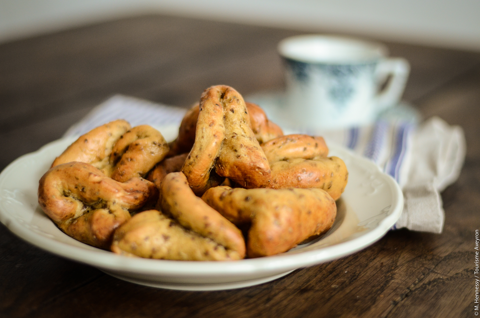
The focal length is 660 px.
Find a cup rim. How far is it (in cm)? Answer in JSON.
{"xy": [359, 42], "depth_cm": 58.5}
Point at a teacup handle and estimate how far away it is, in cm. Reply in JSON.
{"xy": [394, 82], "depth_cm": 56.1}
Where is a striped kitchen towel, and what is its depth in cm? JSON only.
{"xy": [375, 141], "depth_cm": 47.6}
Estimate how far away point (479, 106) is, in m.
0.604
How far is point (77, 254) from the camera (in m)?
0.303
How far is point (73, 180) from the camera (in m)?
0.342
